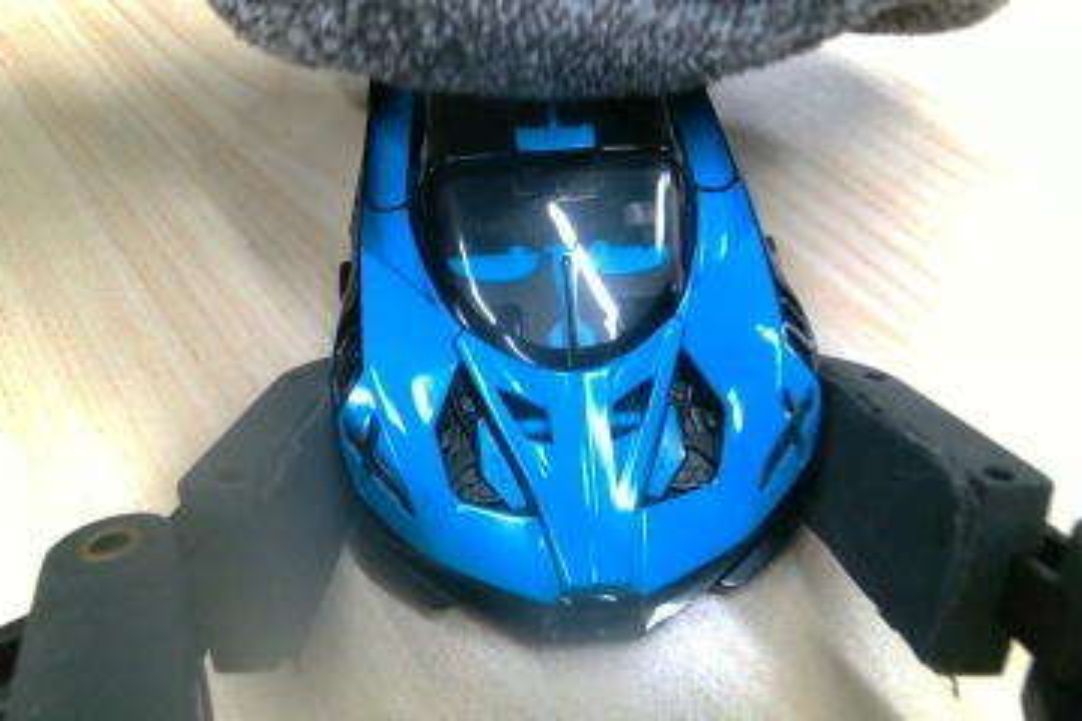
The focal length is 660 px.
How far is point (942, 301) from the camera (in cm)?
12.3
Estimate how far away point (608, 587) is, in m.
0.082
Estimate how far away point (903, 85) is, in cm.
15.4
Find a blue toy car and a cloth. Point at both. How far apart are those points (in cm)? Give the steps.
Blue toy car: pixel (578, 386), depth ≈ 7.8 cm
Cloth: pixel (521, 49), depth ≈ 8.9 cm
Offset across the image ≈ 4.6 cm
Depth offset = 8.9 - 7.8 = 1.1 cm
Distance = √(offset across the image² + depth offset²) = √(4.6² + 1.1²) = 4.7 cm
